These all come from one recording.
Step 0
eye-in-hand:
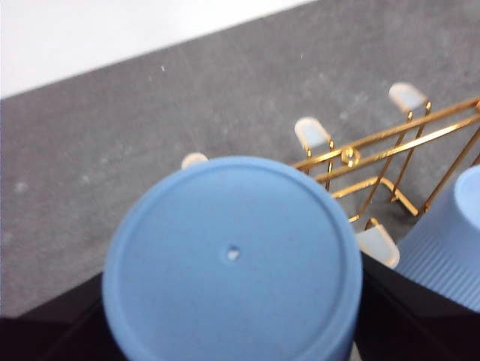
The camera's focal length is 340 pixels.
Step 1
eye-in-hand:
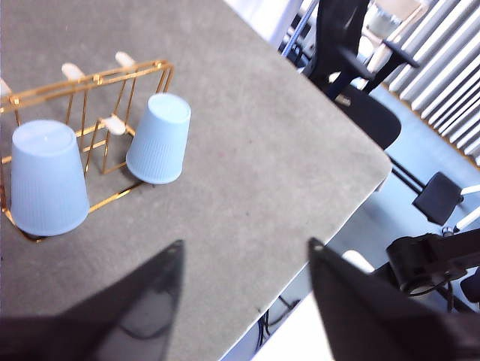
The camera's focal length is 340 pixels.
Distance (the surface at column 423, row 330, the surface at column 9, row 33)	0.758m
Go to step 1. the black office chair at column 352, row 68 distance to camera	1.447m
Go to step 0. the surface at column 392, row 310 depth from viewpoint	0.085m
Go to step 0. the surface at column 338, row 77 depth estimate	0.502m
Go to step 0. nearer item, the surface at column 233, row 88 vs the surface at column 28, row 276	The surface at column 28, row 276
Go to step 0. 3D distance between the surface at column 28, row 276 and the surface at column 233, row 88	0.350m
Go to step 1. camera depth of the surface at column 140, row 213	0.505m
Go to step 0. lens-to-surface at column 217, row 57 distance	0.556m
